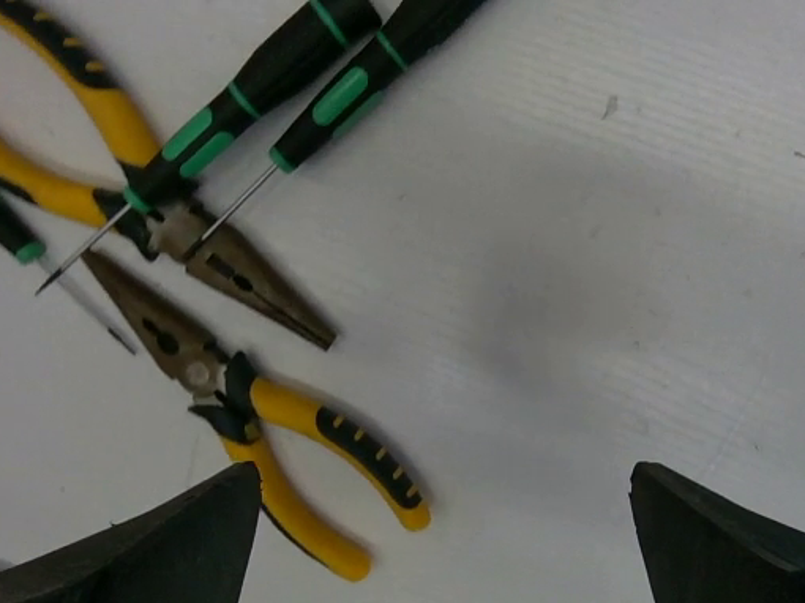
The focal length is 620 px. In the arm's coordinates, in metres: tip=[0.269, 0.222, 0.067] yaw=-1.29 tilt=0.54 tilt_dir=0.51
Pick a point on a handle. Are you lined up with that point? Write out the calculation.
Handle: at (322, 125)
Spot straight below the gripper: (475, 376)
Offset right in the image ≈ -0.046 m
Offset up in the image ≈ 0.085 m
Image right, in the arm's axes = (cos(yaw), sin(yaw)) = (cos(-1.29), sin(-1.29)) = (0.277, -0.961)
Image up, in the arm's axes = (-sin(yaw), cos(yaw)) = (0.961, 0.277)
Move = offset right × image right + offset up × image up = -0.046 × (0.277, -0.961) + 0.085 × (0.961, 0.277) = (0.069, 0.068) m
Goal = tip + move = (0.269, 0.222) + (0.069, 0.068) = (0.338, 0.290) m
Length of the move = √(0.069² + 0.068²) = 0.097 m
Lined up (within 0.02 m)? 0.097 ≥ 0.02, so no
